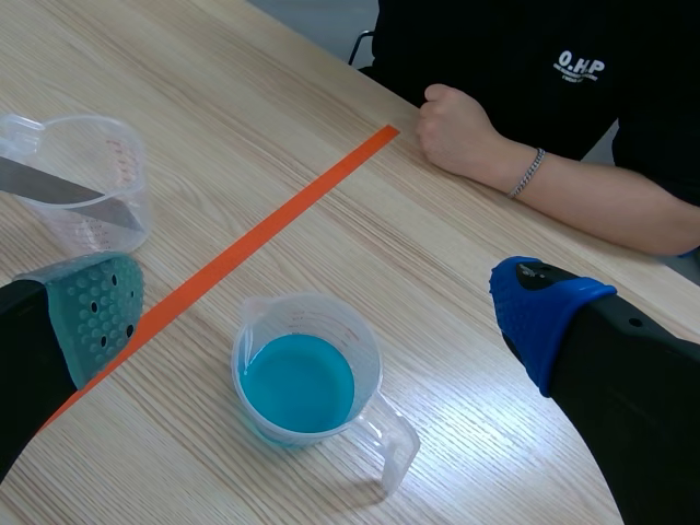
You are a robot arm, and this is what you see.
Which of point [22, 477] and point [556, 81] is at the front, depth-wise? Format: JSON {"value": "point [22, 477]"}
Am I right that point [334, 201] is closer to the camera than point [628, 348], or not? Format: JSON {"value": false}
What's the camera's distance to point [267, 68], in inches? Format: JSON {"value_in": 21.7}
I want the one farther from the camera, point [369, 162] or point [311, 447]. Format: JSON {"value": "point [369, 162]"}
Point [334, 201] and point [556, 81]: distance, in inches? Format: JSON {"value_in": 11.7}
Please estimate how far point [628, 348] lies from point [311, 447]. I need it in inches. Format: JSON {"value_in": 11.2}
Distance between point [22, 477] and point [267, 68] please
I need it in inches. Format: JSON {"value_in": 19.2}
